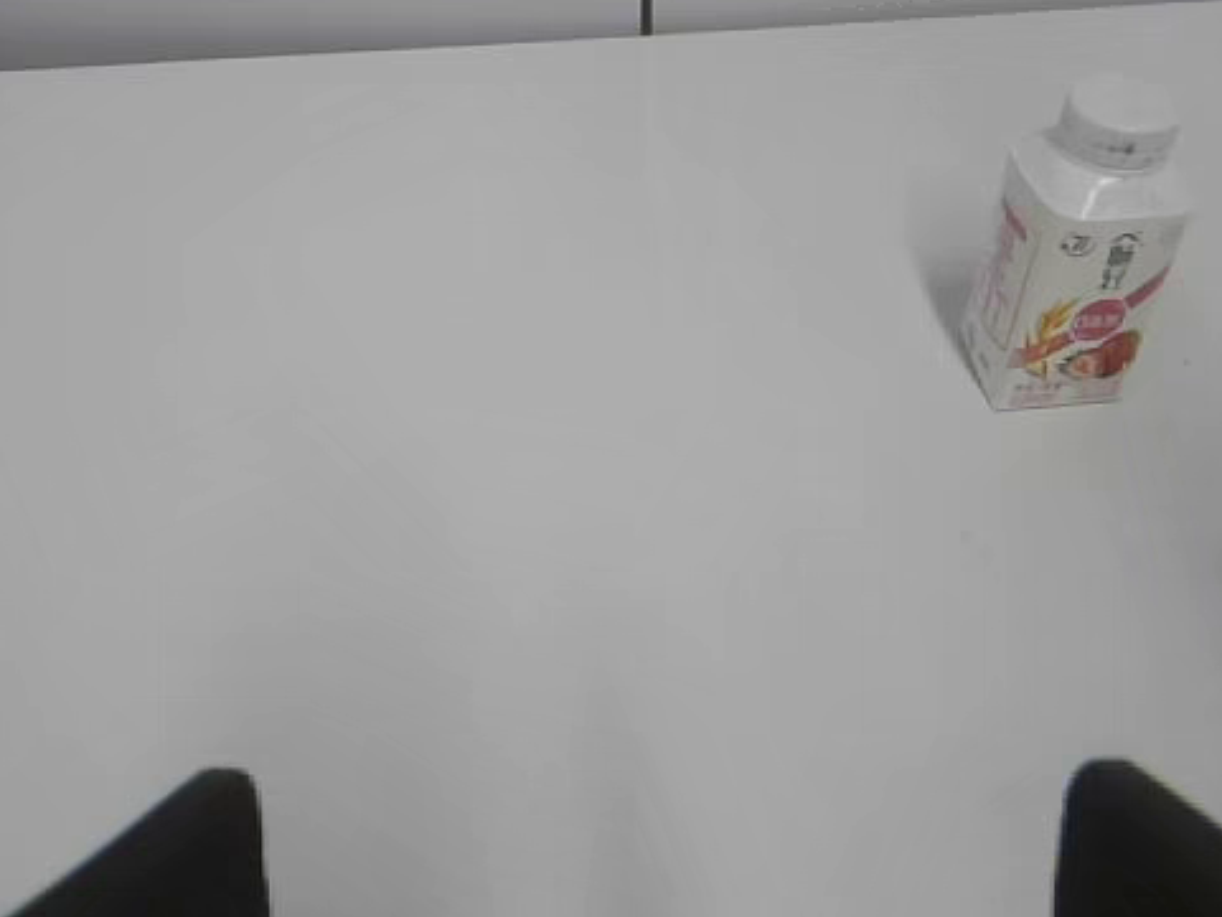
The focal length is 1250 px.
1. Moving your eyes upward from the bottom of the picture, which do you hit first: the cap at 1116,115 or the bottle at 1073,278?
The bottle
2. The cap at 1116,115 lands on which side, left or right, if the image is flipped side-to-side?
Left
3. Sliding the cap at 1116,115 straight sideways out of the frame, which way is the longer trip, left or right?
Left
